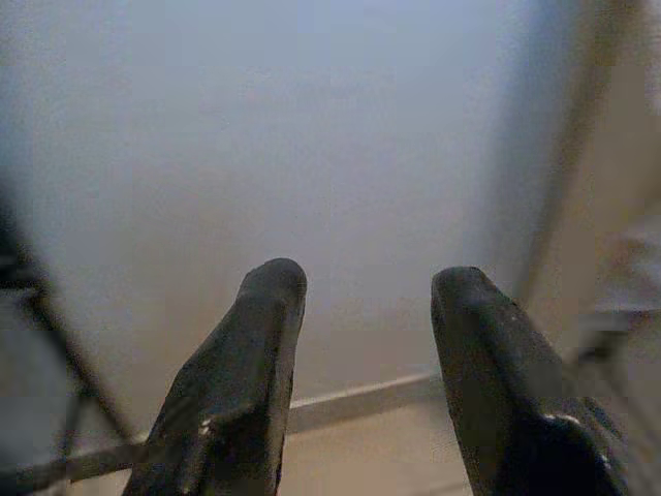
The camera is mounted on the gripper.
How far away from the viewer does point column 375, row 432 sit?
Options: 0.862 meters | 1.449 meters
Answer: 0.862 meters
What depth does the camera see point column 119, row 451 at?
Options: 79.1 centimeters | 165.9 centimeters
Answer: 79.1 centimeters
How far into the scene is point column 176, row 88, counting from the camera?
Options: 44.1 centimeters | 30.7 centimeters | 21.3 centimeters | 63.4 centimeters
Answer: 44.1 centimeters
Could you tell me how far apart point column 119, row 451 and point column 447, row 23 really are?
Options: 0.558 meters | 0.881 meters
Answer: 0.881 meters
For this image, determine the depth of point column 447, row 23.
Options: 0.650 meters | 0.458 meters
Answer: 0.458 meters
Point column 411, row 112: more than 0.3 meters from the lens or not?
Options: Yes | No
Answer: Yes
